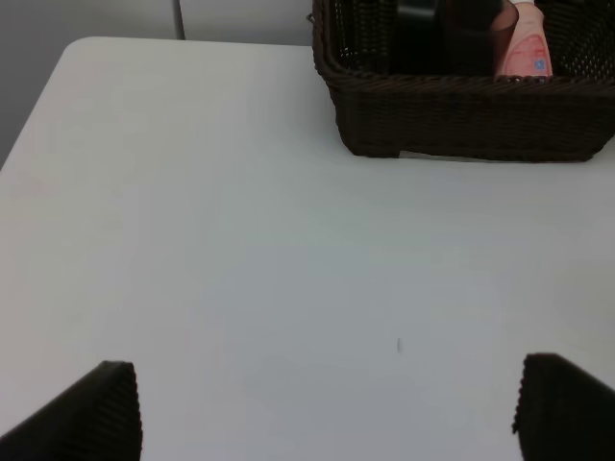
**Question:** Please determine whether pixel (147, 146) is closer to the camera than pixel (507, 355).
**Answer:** nope

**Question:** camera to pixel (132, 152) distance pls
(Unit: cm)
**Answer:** 53.5

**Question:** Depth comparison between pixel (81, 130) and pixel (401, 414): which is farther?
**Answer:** pixel (81, 130)

